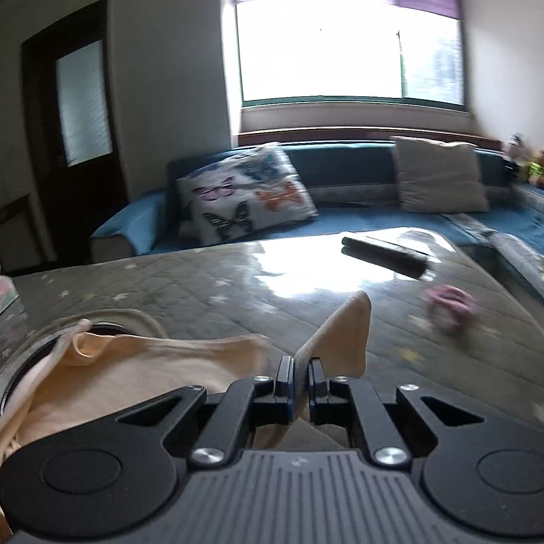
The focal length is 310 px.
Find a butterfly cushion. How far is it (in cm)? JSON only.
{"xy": [245, 197], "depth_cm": 147.1}
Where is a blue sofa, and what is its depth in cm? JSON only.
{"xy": [341, 218], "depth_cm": 160.0}
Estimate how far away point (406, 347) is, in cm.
32.2
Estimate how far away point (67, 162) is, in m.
1.85
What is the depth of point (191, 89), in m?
1.55
